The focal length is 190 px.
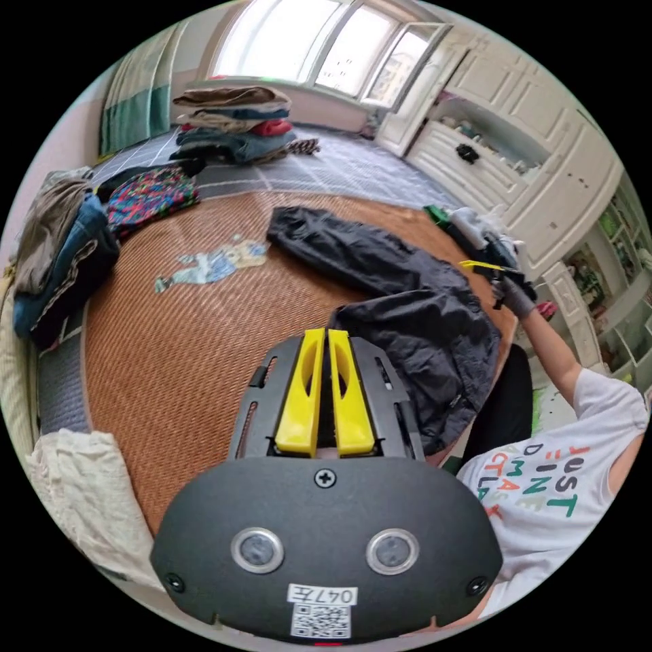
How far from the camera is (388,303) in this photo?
0.344 meters

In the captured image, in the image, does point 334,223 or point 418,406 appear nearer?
point 418,406

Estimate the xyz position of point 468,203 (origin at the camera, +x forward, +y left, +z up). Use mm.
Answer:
(1337, -1409, 1282)

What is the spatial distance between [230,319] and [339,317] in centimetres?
18.2

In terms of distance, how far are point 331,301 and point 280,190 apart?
45.6cm

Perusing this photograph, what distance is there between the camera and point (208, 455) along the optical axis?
0.591 ft

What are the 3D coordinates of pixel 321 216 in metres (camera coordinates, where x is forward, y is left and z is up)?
(0.471, 0.016, 0.317)

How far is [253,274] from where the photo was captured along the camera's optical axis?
1.086 ft

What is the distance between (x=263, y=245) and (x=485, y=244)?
1.116 metres

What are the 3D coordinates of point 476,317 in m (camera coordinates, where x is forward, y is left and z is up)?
(0.445, -0.422, 0.040)

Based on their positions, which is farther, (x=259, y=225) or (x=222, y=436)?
(x=259, y=225)

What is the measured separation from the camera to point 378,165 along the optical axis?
3.985ft

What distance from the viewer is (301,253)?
0.366 metres

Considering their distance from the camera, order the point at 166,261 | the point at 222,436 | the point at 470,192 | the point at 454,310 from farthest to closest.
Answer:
the point at 470,192, the point at 454,310, the point at 166,261, the point at 222,436

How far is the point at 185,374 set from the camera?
21.5 cm

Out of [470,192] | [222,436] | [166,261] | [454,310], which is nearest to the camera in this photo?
[222,436]

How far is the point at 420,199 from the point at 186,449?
64.17 inches

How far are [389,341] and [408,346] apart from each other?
0.040 meters

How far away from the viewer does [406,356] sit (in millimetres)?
319

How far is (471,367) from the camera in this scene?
37.3 cm

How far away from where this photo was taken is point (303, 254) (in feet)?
1.194

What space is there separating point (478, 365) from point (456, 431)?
19.1cm

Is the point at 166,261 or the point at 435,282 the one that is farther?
the point at 435,282
